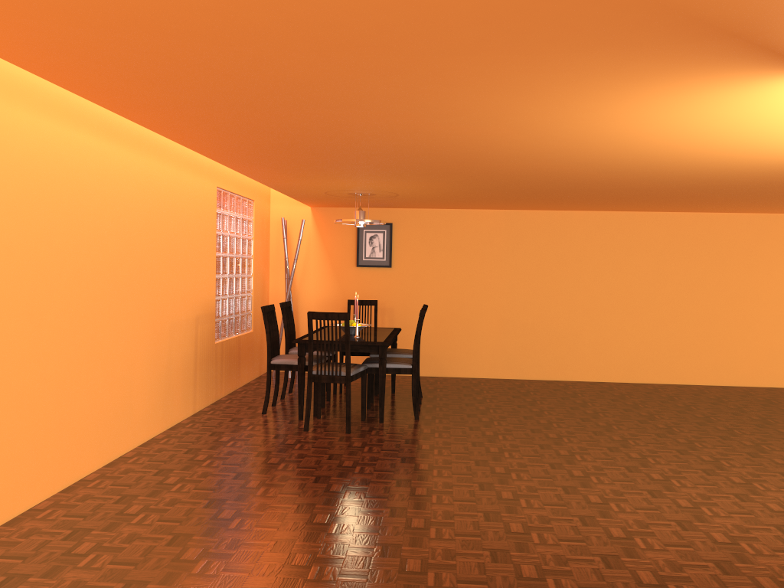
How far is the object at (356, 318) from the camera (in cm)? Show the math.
Edge pixels: (355, 292), (356, 339)
Physical span ~ 34.8 cm
Span in the image = sqrt((356 - 355)**2 + (339 - 292)**2) = 47 px
Focal length ~ 680 px
Distance from the camera = focal length * physical span / span in the image = 680 * 34.8 / 47 = 503.5 cm
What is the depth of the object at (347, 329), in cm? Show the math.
Edge pixels: (328, 327), (376, 330)
Physical span ~ 38.1 cm
Span in the image = sqrt((376 - 328)**2 + (330 - 327)**2) = 48 px
Distance from the camera = focal length * physical span / span in the image = 680 * 38.1 / 48 = 539.8 cm
